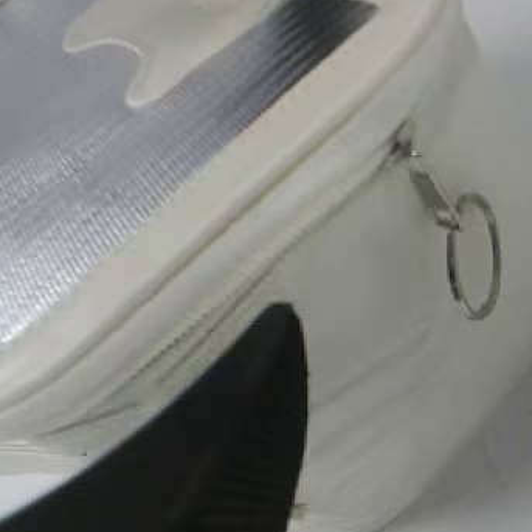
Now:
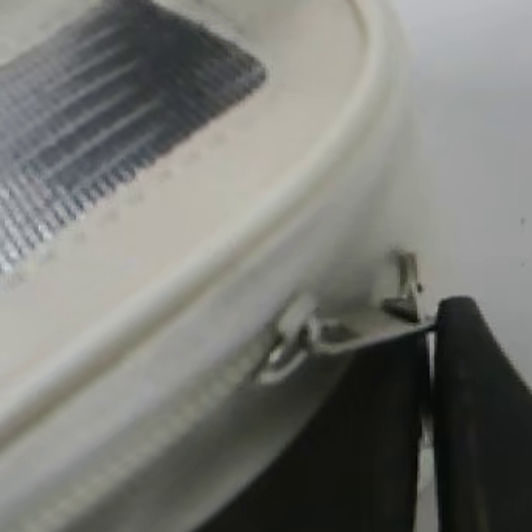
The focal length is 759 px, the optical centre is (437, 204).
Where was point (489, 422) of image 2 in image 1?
on the gripper
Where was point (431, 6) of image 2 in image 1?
[510, 3]
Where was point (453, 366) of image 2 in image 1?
on the gripper
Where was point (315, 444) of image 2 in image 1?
on the gripper
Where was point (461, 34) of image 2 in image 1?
out of view
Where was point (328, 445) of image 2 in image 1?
on the gripper
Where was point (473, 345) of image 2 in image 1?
on the gripper
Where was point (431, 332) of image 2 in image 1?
on the gripper
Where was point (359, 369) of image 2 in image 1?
on the gripper
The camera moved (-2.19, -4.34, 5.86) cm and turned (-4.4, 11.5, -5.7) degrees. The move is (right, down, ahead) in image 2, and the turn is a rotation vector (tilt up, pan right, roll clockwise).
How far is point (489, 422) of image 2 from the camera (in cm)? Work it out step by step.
Match in image 1: it moves with the camera, so can't triangulate
Estimated depth ~ 8.3 cm
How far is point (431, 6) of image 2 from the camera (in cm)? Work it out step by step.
Match in image 1: (510, 3)
Lens distortion: small
Without the rotation = (510, 3) rotated by (4.4, -11.5, 5.7) degrees = (380, -60)
Parallax in y = -60 - 6 = -66 px
Pixels from centre = -60 - 204 = -264 px
Depth = (focal length * move down - pixels from centre * move ahead) / parallax = (759 * (-4.34) - (-264) * 5.86) / (-66) = (-3294.06 - (-1547.04)) / (-66) = -1747.02 / (-66) = 26.5 cm
